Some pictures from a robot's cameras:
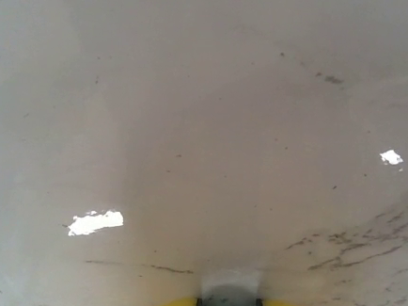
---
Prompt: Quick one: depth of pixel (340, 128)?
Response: It's roughly 2.6 in from the lens.

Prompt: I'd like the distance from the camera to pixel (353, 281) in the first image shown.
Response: Approximately 3.2 in.

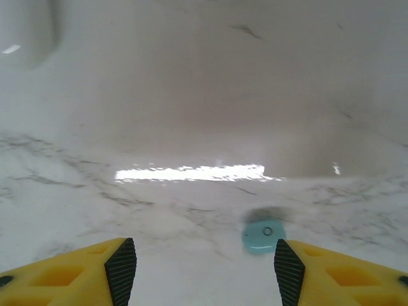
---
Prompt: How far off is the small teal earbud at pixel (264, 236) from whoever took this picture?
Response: Around 4.6 in.

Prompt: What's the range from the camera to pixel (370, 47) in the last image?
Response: I'd estimate 3.4 in.

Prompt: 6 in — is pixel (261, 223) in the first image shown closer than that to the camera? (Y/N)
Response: Y.

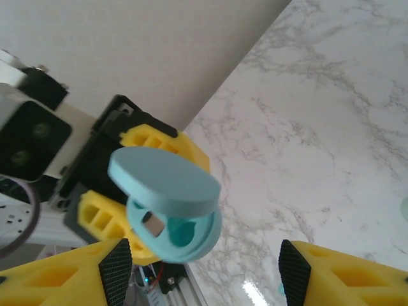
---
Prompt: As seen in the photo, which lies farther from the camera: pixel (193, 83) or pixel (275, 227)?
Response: Farther: pixel (193, 83)

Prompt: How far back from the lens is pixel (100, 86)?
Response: Maybe 25.0 in.

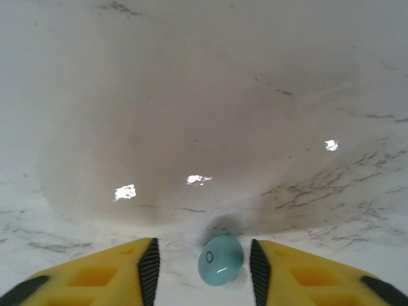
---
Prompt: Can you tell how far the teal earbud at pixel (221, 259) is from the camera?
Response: The camera is 3.6 in from the teal earbud at pixel (221, 259).

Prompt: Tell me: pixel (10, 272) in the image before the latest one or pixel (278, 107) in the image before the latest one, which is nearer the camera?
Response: Pixel (10, 272) in the image before the latest one sits closer.

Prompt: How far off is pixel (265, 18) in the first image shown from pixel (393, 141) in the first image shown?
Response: Approximately 1.3 in.

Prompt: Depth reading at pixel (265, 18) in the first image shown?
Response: Looks like 2.3 in.

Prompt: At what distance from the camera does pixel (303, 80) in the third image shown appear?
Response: I'd estimate 21.7 in.

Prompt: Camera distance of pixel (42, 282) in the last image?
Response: It's 2.4 in away.

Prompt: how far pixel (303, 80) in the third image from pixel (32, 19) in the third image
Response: That's roughly 23.1 in.

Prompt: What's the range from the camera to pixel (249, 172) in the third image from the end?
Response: Maybe 4.6 in.

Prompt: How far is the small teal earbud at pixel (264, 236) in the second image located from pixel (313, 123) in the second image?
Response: ~2.2 in

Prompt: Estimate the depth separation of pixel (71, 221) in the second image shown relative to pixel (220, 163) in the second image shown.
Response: Depth difference is 1.3 in.

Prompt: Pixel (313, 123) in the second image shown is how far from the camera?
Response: Estimated at 4.0 in.

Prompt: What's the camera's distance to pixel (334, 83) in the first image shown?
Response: About 2.5 in.

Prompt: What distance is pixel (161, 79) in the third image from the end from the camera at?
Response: 4.0 in or so.

